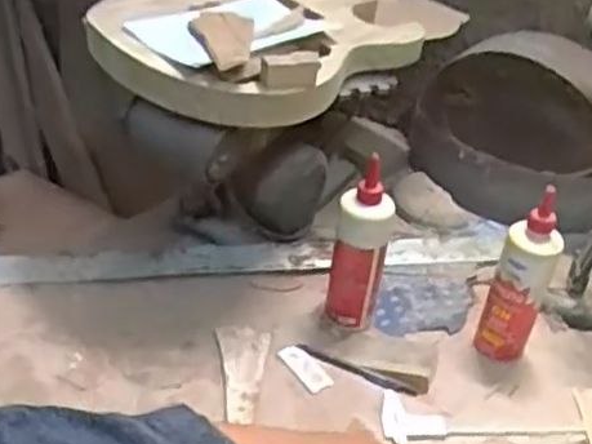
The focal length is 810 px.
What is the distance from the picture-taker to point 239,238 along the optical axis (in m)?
1.114

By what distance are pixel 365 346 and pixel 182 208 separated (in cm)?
36.1

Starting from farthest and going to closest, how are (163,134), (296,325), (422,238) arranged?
(422,238), (296,325), (163,134)

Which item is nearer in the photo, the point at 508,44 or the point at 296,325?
the point at 296,325

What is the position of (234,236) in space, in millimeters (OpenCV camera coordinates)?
(-84, 21, 1115)

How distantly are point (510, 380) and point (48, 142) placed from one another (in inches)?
44.55

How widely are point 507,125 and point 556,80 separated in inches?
4.80

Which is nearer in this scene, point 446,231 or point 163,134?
point 163,134

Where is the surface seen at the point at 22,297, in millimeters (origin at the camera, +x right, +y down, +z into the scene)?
(-332, 92, 1003)

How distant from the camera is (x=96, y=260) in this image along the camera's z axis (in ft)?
3.365

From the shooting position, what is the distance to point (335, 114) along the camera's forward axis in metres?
1.169

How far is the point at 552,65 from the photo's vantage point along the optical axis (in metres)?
1.265

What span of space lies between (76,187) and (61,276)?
823 mm

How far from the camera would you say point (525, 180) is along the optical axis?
3.951 ft

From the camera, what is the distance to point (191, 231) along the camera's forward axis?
1.122m

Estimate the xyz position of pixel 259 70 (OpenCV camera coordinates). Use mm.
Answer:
(-38, -161, 867)

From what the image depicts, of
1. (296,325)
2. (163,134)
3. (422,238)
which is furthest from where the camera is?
(422,238)

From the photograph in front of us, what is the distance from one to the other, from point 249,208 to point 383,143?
0.926 ft

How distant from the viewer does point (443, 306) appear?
108.8cm

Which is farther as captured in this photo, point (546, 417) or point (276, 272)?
point (276, 272)

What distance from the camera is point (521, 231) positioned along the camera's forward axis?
95.5 cm

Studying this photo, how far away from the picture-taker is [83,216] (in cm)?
149.7

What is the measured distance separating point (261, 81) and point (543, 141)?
0.697m
